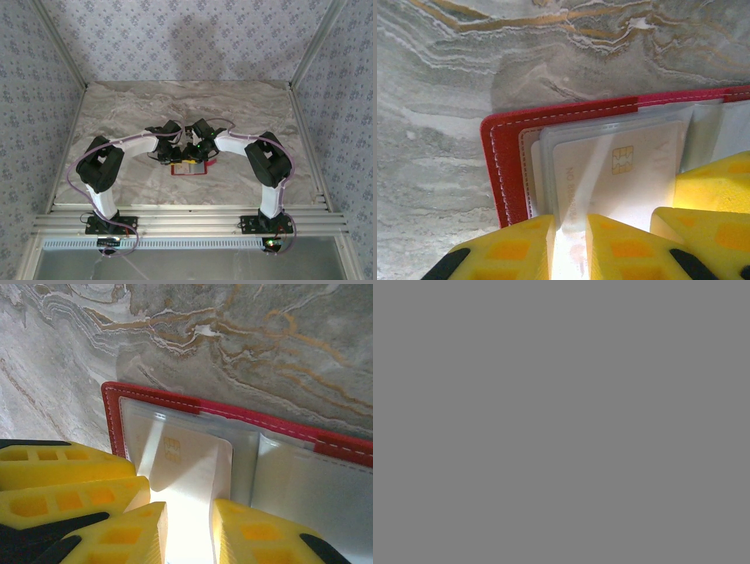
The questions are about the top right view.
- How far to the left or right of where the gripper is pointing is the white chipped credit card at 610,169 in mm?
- 15 millimetres right
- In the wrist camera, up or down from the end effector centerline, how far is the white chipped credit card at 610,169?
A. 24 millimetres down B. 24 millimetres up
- B
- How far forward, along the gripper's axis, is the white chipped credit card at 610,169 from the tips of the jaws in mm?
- 5 millimetres
